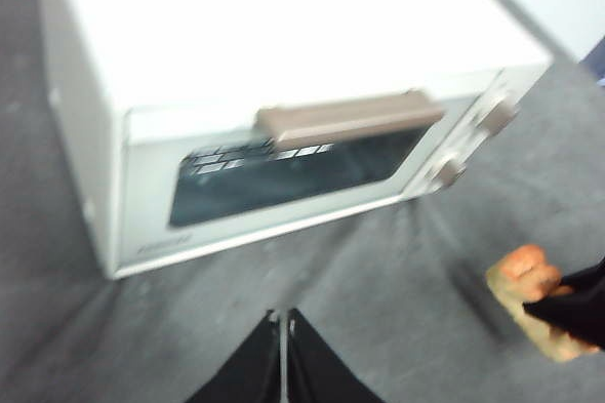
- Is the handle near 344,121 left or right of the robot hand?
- In this image, the handle near 344,121 sits on the gripper's right.
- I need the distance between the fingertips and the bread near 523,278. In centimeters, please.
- The bread near 523,278 lies roughly 34.9 centimeters from the fingertips.
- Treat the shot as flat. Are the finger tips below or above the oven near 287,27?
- The finger tips appear below the oven near 287,27 in the shot.
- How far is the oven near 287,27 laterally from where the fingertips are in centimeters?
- For the fingers to line up with the oven near 287,27, the hand should shift 0.2 centimeters to the right.
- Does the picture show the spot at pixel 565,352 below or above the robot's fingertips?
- The spot at pixel 565,352 appears below the robot's fingertips in the picture.
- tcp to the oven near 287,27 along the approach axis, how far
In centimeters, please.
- Along the tool axis, the oven near 287,27 sits beyond the tool tip by 20.8 centimeters.
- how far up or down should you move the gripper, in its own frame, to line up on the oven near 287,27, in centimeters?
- For the arm to point straight at the oven near 287,27, its up/down shift in the gripper's frame is 7.8 centimeters up.
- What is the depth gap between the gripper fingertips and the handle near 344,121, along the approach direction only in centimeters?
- Along the tool axis, the handle near 344,121 sits beyond the tool tip by 17.1 centimeters.
